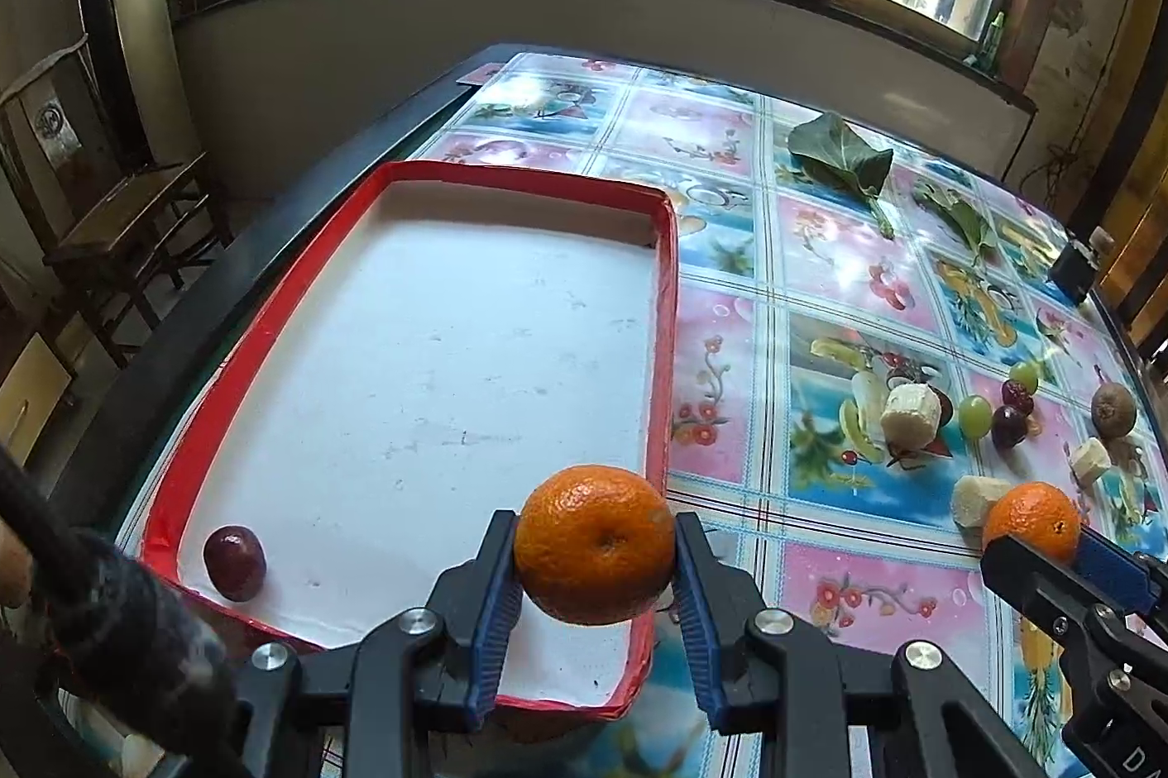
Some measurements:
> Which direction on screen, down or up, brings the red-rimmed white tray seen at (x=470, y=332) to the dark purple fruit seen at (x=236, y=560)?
down
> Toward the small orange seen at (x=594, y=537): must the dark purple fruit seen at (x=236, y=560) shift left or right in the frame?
right
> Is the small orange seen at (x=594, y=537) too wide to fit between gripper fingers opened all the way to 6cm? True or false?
false
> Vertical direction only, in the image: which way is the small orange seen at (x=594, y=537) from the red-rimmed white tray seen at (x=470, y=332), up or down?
down
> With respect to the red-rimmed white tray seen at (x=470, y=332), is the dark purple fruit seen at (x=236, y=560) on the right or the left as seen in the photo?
left
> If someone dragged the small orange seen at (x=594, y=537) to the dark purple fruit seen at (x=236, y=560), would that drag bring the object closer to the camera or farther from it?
farther
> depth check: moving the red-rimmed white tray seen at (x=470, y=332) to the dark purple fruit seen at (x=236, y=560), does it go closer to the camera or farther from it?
closer
